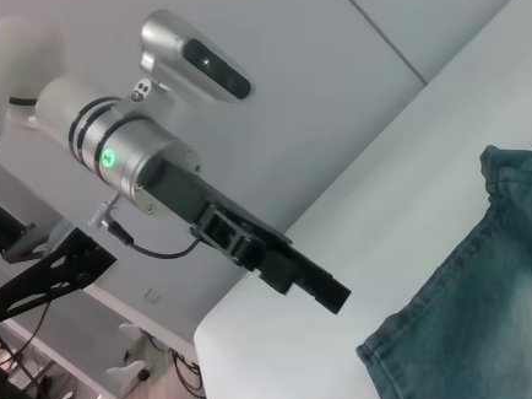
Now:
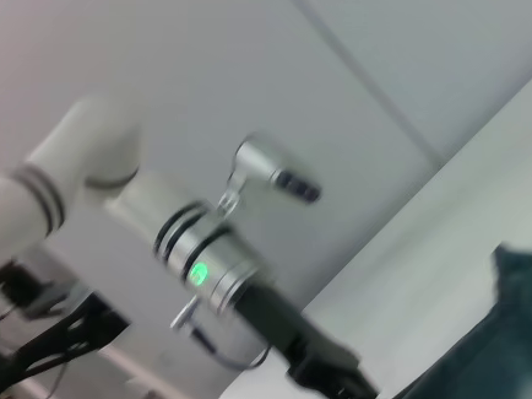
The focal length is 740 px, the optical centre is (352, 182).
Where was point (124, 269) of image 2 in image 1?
[98, 192]
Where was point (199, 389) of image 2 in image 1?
[183, 315]
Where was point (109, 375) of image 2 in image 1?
[101, 319]
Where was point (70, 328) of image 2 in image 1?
[51, 267]
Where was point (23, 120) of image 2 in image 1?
out of view
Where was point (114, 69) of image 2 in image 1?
out of view
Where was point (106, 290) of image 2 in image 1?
[80, 214]
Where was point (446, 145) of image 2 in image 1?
[432, 57]
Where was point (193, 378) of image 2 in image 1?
[176, 304]
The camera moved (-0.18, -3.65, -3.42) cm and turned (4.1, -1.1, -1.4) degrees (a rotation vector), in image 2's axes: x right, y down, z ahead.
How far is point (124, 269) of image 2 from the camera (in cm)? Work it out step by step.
In image 1: (98, 192)
Lens distortion: small
With the camera's turn undone = (98, 192) rotated by (-4.1, 1.1, 1.4) degrees = (112, 239)
Disparity in y = 239 − 269 = -30 px
Pixels from centre = 239 − 182 = 57 px
Depth = (focal length × move down − pixels from centre × move ahead) / disparity = (740 × (-3.65) − 57 × (-3.42)) / (-30) = (-2701 − (-194.94)) / (-30) = -2506.06 / (-30) = 83.5 cm
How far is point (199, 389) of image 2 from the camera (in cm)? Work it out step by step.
In image 1: (183, 315)
Lens distortion: small
With the camera's turn undone = (183, 315) rotated by (-4.1, 1.1, 1.4) degrees = (192, 366)
Disparity in y = 366 − 389 = -23 px
Pixels from centre = 366 − 182 = 184 px
Depth = (focal length × move down − pixels from centre × move ahead) / disparity = (740 × (-3.65) − 184 × (-3.42)) / (-23) = (-2701 − (-629.28)) / (-23) = -2071.72 / (-23) = 90.1 cm
